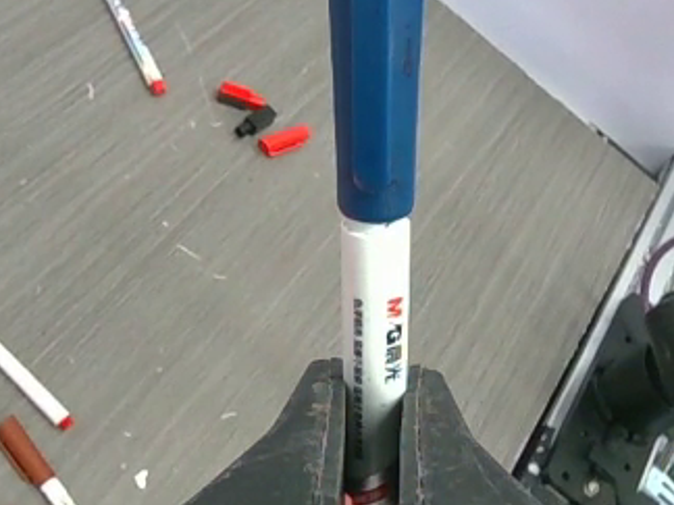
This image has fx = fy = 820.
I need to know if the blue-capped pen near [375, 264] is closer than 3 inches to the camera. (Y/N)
N
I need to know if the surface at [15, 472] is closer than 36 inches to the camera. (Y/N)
Y
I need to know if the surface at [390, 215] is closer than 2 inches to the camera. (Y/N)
N
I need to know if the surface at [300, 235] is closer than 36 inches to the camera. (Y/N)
Y
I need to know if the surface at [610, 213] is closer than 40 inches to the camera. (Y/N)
Y
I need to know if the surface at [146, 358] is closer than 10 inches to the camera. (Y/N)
N
